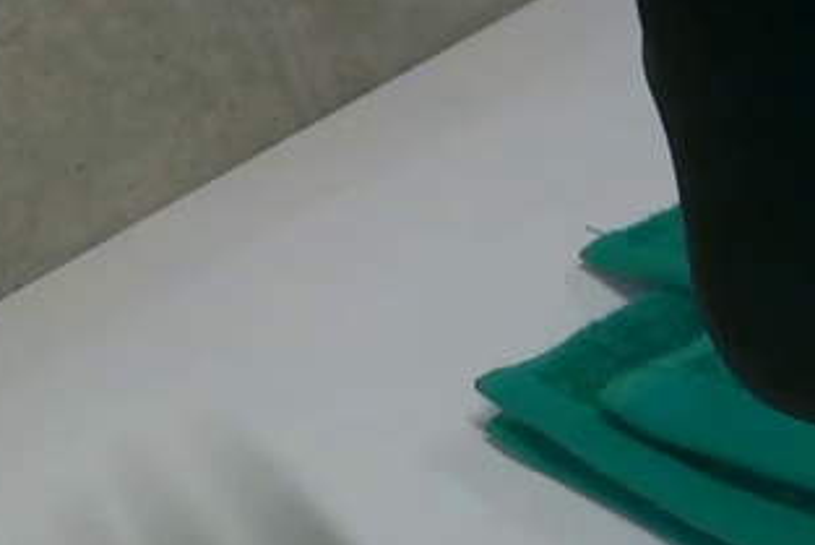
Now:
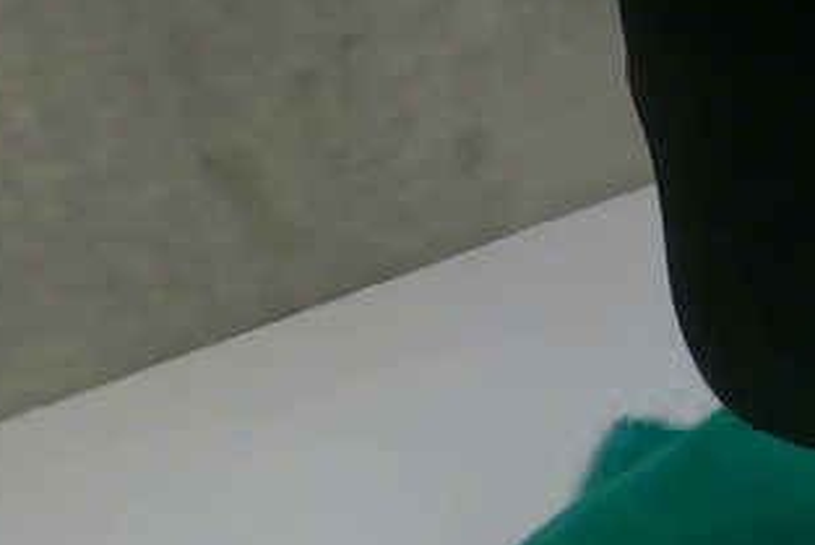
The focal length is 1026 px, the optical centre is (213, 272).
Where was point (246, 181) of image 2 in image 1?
out of view
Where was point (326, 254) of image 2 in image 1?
[397, 23]
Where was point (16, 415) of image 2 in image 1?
[119, 232]
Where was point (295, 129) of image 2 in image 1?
out of view
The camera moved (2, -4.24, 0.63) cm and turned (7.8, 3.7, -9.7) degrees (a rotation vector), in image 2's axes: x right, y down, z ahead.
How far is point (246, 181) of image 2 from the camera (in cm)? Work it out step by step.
Match in image 1: out of view, so can't triangulate
Depth ≈ 70.0 cm
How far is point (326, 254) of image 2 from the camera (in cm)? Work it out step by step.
Match in image 1: (397, 23)
Lens distortion: small
Without the rotation = (397, 23) rotated by (-7.8, -3.7, 9.7) degrees = (353, 196)
Parallax in y = 196 - 254 = -58 px
Pixels from centre = 196 - 272 = -76 px
Depth = (focal length × move down - pixels from centre × move ahead) / parallax = (1026 × (-4.24) - (-76) × 0.63) / (-58) = (-4350.24 - (-47.88)) / (-58) = -4302.36 / (-58) = 74.2 cm
